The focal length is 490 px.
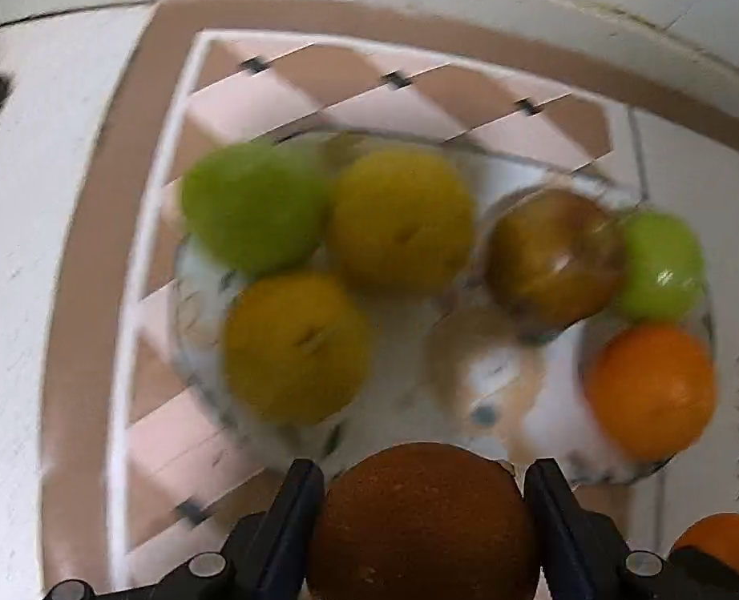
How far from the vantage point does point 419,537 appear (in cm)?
8.1

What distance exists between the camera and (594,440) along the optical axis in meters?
0.22

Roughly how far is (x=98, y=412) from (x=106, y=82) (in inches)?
7.58

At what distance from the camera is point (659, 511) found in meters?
0.23

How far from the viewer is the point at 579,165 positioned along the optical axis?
0.910 ft

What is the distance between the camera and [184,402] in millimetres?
213

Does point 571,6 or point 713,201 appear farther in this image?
point 713,201

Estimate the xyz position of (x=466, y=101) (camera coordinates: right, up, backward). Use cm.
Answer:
(5.6, 12.1, -27.6)

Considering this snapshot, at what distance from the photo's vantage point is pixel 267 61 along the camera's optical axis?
0.27 m

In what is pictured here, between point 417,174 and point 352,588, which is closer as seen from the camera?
point 352,588

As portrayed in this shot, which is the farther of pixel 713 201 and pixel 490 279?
pixel 713 201

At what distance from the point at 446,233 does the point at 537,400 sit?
101mm

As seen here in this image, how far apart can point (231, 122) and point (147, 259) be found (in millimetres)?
86

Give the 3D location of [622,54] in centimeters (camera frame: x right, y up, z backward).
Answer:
(17.8, 18.5, -29.4)

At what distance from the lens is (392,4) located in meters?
0.28

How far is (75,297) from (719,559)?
0.31 metres

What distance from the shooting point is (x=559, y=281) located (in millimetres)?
189

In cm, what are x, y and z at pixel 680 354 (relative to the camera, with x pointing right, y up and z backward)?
(13.5, -2.2, -18.2)

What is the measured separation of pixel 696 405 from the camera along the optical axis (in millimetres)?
178

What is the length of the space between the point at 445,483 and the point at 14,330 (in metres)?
0.23

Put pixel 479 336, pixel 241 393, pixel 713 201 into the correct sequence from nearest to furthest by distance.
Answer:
1. pixel 241 393
2. pixel 479 336
3. pixel 713 201

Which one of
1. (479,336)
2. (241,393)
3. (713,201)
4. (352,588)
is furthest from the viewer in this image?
(713,201)
